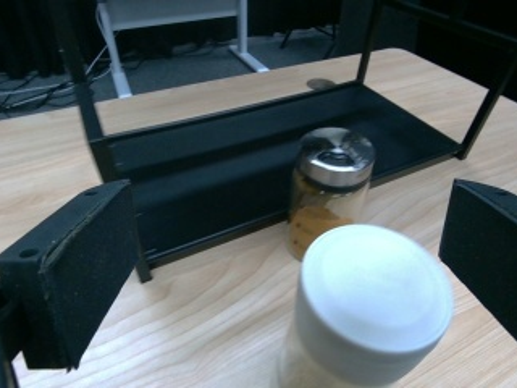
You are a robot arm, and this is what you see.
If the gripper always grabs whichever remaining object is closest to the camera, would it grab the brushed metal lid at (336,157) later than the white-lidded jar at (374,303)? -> Yes.
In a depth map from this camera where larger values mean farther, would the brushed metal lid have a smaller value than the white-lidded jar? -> No.
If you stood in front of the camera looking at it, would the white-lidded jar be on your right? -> No.
